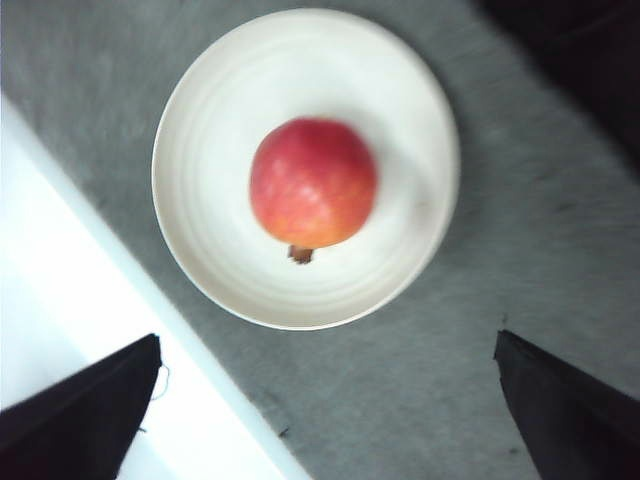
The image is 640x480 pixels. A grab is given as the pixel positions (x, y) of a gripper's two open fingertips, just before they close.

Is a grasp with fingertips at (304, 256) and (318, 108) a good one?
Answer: Yes

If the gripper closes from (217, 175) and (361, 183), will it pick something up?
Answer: No

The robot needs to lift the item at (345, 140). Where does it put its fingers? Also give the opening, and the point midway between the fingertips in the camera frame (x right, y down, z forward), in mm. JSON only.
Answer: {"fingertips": [[296, 256], [333, 109]], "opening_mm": 90, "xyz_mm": [-9, -33, 271]}

